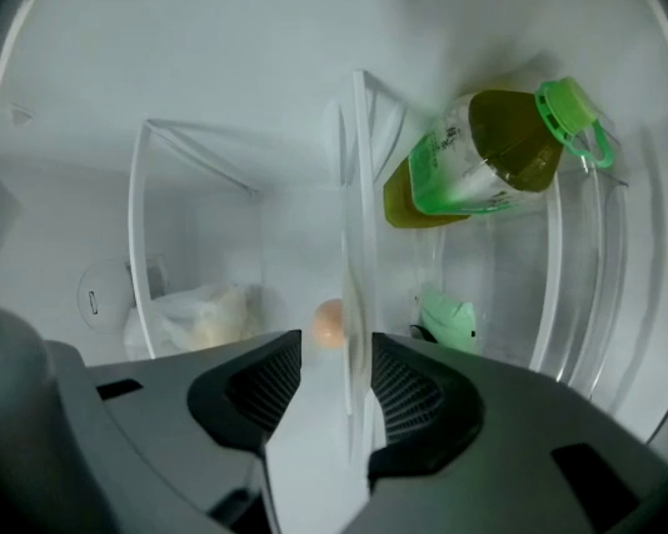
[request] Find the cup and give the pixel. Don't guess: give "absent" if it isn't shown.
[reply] absent
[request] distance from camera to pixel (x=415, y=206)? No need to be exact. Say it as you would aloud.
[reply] twenty centimetres
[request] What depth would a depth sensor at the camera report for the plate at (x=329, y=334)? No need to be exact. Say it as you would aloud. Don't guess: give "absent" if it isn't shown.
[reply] absent
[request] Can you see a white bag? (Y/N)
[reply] Y
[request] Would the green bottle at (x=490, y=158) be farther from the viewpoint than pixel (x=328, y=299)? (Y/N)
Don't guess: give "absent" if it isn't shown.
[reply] N
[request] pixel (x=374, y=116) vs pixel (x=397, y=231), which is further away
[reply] pixel (x=397, y=231)
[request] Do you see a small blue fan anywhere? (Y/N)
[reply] N
